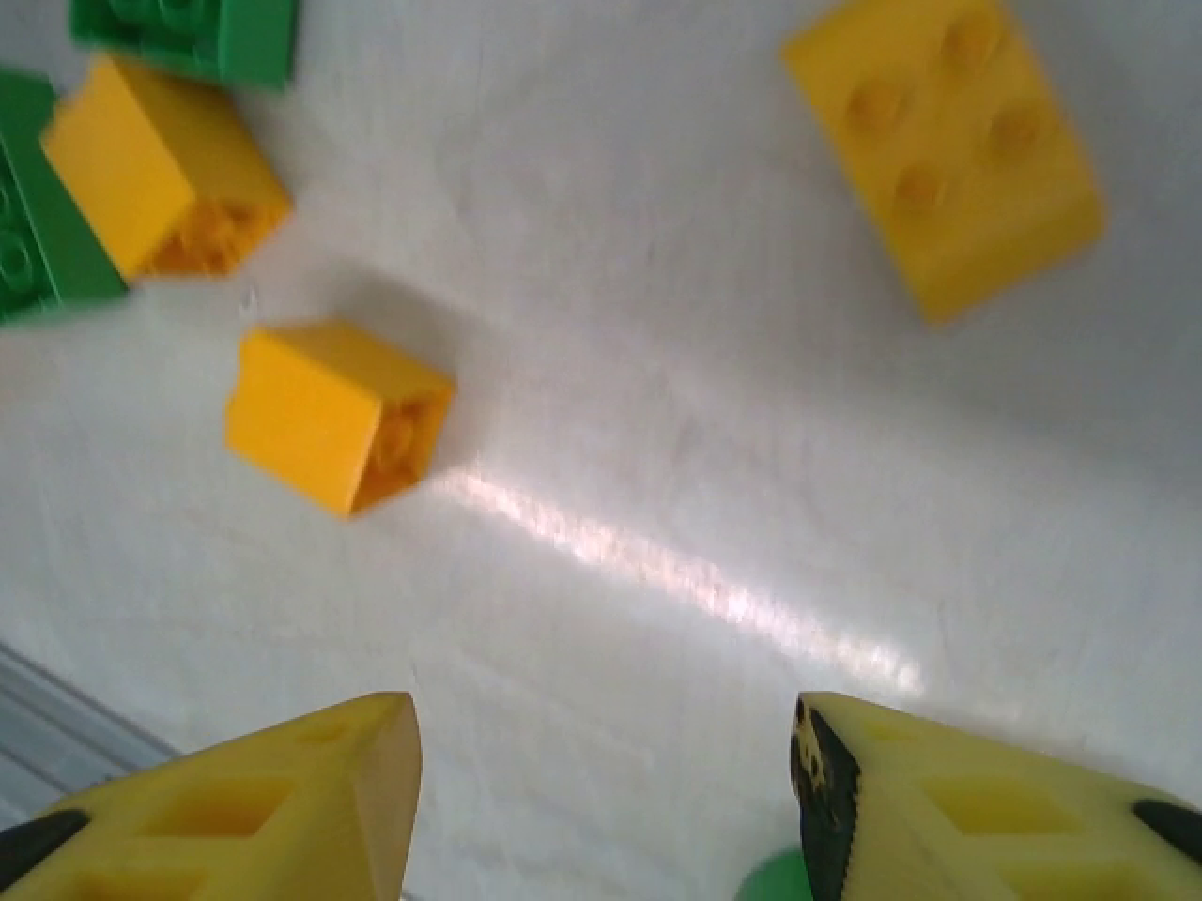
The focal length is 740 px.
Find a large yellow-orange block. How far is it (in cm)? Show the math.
Pixel: (156, 158)
Endpoints: (83, 214), (237, 119)
Apparent size = √((237 − 83)² + (214 − 119)²) = 181 px
Real size ≈ 4.4 cm
Depth = focal length × real size / apparent size = 740 × 4.4 / 181 = 18.0 cm
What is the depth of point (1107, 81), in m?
0.129
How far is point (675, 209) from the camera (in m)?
0.159
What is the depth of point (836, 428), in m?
0.158
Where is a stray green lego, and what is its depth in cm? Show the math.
Pixel: (228, 42)
Endpoints: (96, 45), (292, 45)
Apparent size = 292 − 96 = 196 px
Real size ≈ 4.5 cm
Depth = focal length × real size / apparent size = 740 × 4.5 / 196 = 17.0 cm
